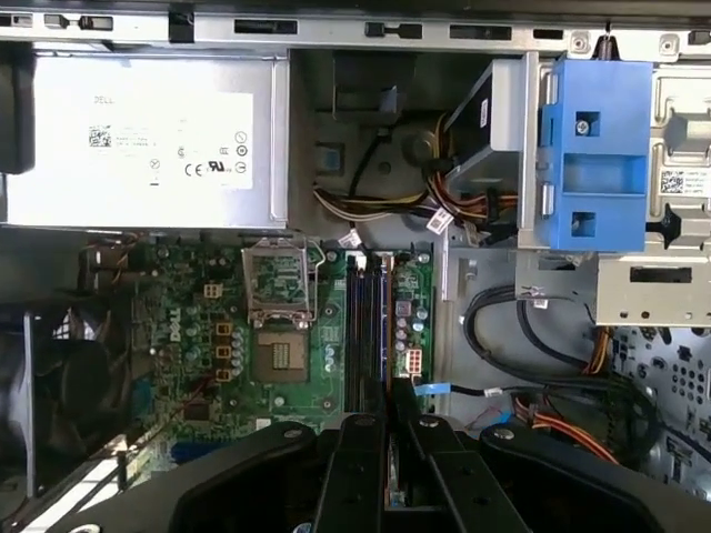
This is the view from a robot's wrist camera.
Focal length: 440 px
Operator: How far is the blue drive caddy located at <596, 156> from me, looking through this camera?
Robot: 19.1 centimeters
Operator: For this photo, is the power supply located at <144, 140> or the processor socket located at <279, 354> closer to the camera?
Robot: The power supply
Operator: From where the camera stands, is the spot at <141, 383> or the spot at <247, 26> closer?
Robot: The spot at <247, 26>
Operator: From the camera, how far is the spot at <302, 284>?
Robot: 33.3 centimeters
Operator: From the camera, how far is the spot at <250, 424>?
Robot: 35.2 centimeters
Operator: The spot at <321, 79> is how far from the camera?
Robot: 23.5 centimeters
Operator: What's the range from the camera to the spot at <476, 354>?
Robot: 36.5 centimeters
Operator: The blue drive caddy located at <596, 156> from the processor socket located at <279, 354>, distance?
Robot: 25.6 centimeters
